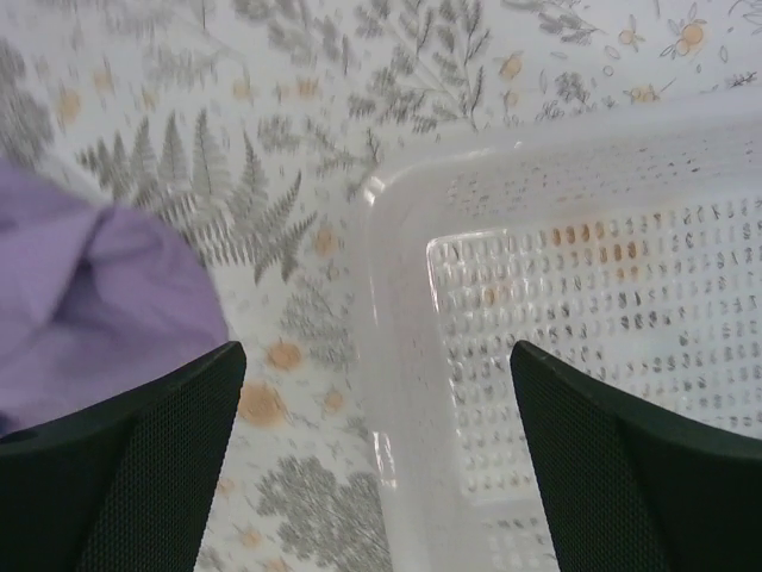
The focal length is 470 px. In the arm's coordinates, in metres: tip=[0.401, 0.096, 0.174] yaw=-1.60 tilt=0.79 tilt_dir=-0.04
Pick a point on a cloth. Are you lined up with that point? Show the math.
Cloth: at (110, 304)
Going straight down, the gripper lands at: (377, 301)
Offset right in the image ~ -0.171 m
Offset up in the image ~ -0.001 m
Image right, in the arm's axes = (cos(yaw), sin(yaw)) = (cos(-1.60), sin(-1.60)) = (-0.029, -1.000)
Image up, in the arm's axes = (-sin(yaw), cos(yaw)) = (1.000, -0.029)
Move = offset right * image right + offset up * image up = -0.171 * (-0.029, -1.000) + (-0.001) * (1.000, -0.029) = (0.004, 0.171) m
New position = tip + move = (0.401, 0.096) + (0.004, 0.171) = (0.405, 0.267) m
Length of the move = sqrt(0.004**2 + 0.171**2) = 0.171 m
Lined up (within 0.02 m)? 0.171 >= 0.02, so no
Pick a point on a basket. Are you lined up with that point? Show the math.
Basket: at (597, 237)
Going straight down, the gripper lands at: (377, 301)
Offset right in the image ~ 0.144 m
Offset up in the image ~ 0.042 m
Image right, in the arm's axes = (cos(yaw), sin(yaw)) = (cos(-1.60), sin(-1.60)) = (-0.029, -1.000)
Image up, in the arm's axes = (-sin(yaw), cos(yaw)) = (1.000, -0.029)
Move = offset right * image right + offset up * image up = 0.144 * (-0.029, -1.000) + 0.042 * (1.000, -0.029) = (0.038, -0.145) m
New position = tip + move = (0.401, 0.096) + (0.038, -0.145) = (0.439, -0.049) m
Length of the move = sqrt(0.038**2 + (-0.145)**2) = 0.150 m
Lined up (within 0.02 m)? 0.150 >= 0.02, so no
